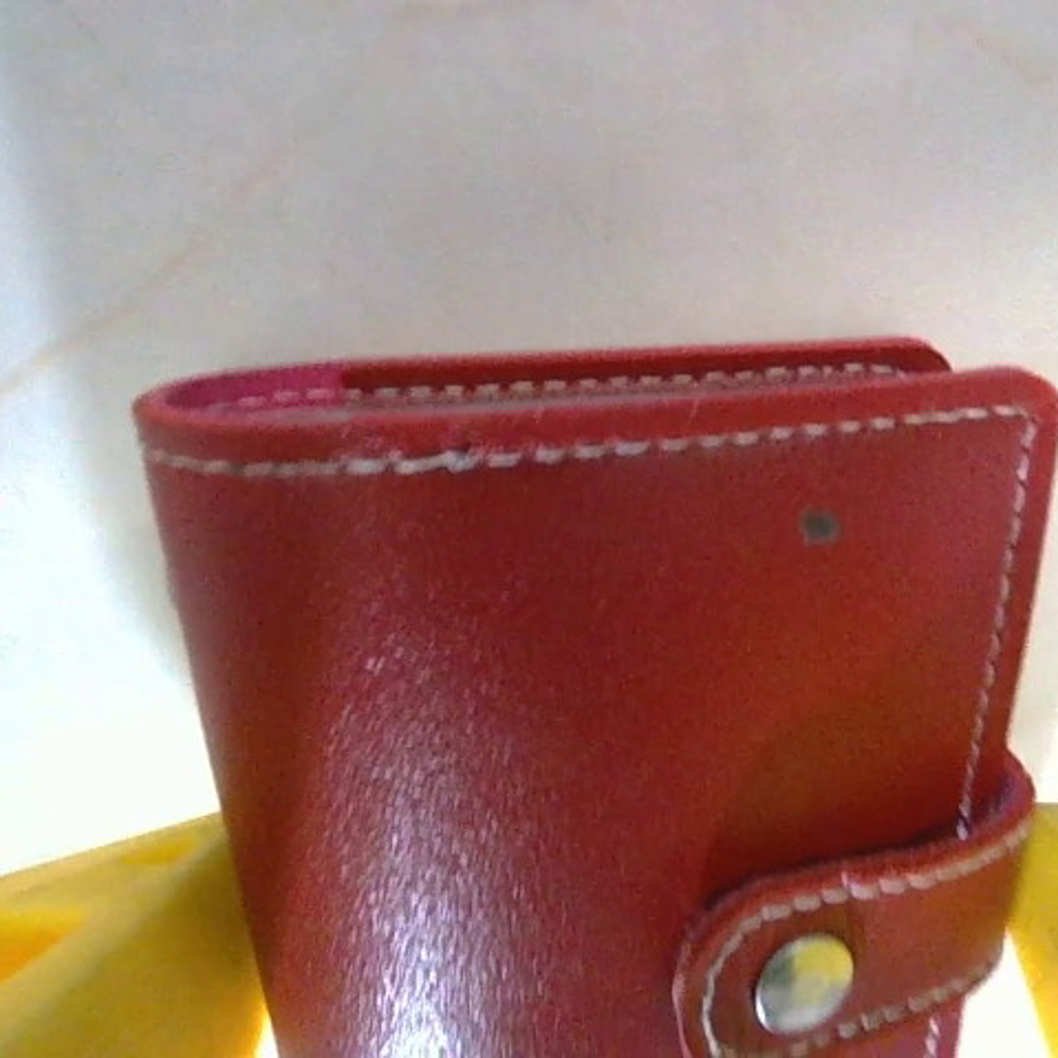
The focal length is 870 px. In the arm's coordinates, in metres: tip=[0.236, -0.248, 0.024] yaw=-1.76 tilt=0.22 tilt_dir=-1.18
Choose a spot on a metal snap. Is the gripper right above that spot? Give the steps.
Metal snap: at (805, 984)
Spot straight below the gripper: (648, 850)
Offset right in the picture ~ 0.010 m
Offset up in the picture ~ 0.002 m
Picture right, in the arm's axes = (cos(yaw), sin(yaw)) = (cos(-1.76), sin(-1.76)) = (-0.188, -0.982)
Picture up, in the arm's axes = (-sin(yaw), cos(yaw)) = (0.982, -0.188)
Move = offset right * picture right + offset up * picture up = 0.010 * (-0.188, -0.982) + 0.002 * (0.982, -0.188) = (0.000, -0.010) m
New position = tip + move = (0.236, -0.248) + (0.000, -0.010) = (0.236, -0.258) m
Distance to move = sqrt(0.000**2 + (-0.010)**2) = 0.010 m
Lined up (within 0.02 m)? 0.010 < 0.02, so yes
